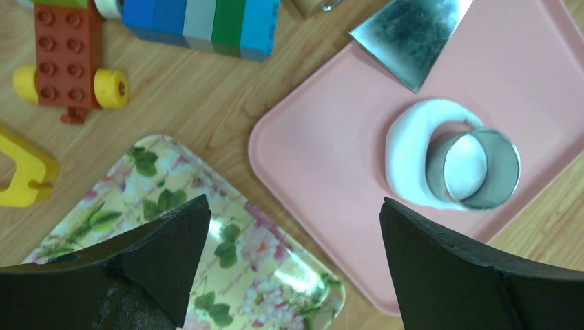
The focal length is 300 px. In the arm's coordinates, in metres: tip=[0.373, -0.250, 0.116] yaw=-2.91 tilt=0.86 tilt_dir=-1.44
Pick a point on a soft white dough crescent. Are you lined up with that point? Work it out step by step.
Soft white dough crescent: pixel (410, 132)
Spot straight below the gripper: (280, 183)
Gap right in the picture ≈ 0.106 m
Gap up in the picture ≈ 0.044 m
Picture right, in the arm's axes = (cos(yaw), sin(yaw)) = (cos(-2.91), sin(-2.91)) = (-0.973, -0.230)
Picture up, in the arm's axes = (-sin(yaw), cos(yaw)) = (0.230, -0.973)
Move = gap right · picture right + gap up · picture up = 0.106 · (-0.973, -0.230) + 0.044 · (0.230, -0.973) = (-0.093, -0.067) m
Target = tip + move = (0.373, -0.250) + (-0.093, -0.067) = (0.280, -0.317) m
Length of the move = √((-0.093)² + (-0.067)²) = 0.115 m
Lined up (within 0.02 m)? 0.115 ≥ 0.02, so no
